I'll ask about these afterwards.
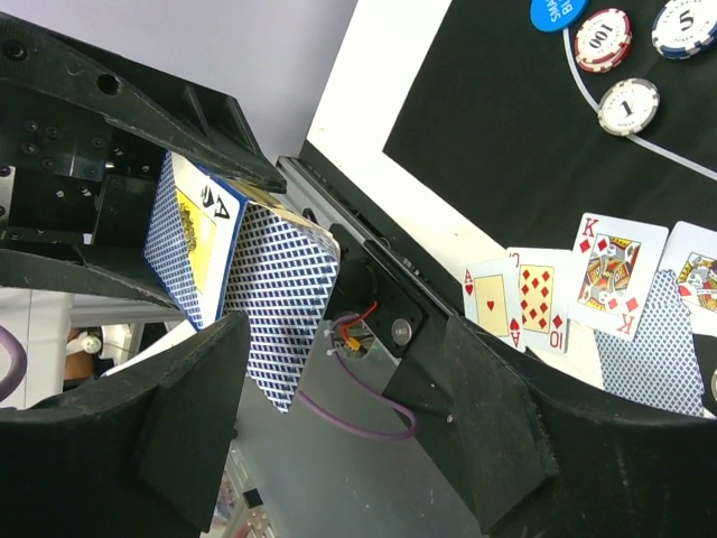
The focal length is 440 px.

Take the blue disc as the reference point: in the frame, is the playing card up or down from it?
Down.
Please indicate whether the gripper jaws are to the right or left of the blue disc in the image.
Left.
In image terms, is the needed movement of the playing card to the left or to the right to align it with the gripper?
Left.
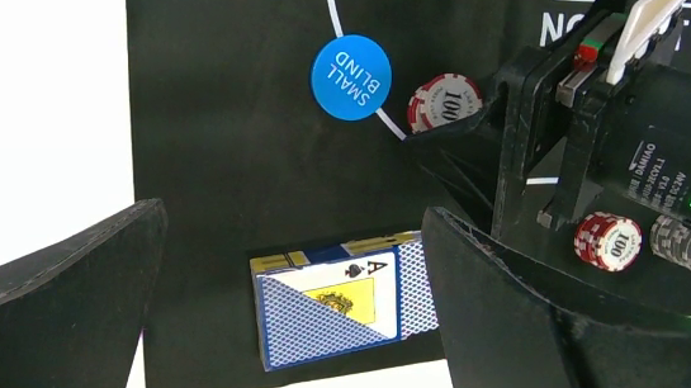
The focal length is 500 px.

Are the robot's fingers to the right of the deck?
No.
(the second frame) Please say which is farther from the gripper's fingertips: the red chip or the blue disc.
The red chip.
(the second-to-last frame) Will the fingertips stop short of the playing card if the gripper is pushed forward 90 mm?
Yes.
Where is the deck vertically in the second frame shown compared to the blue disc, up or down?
Down.
